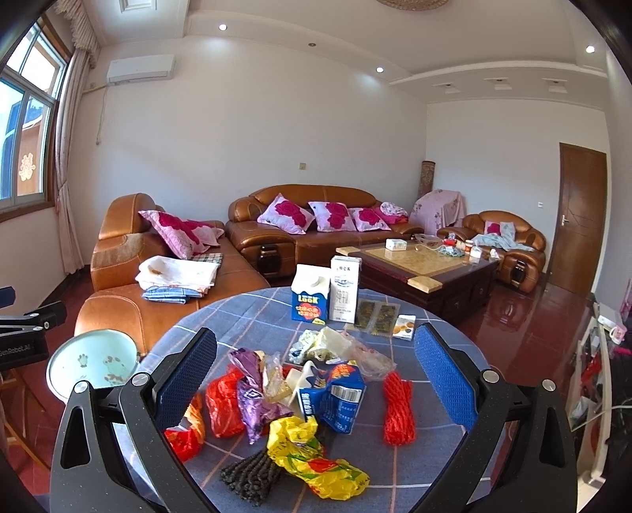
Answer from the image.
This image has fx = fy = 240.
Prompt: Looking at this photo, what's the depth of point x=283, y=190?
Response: 270.8 centimetres

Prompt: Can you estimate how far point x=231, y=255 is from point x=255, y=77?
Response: 234.2 centimetres

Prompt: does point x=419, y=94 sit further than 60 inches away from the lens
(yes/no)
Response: yes

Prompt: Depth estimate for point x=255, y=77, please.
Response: 235.8 centimetres

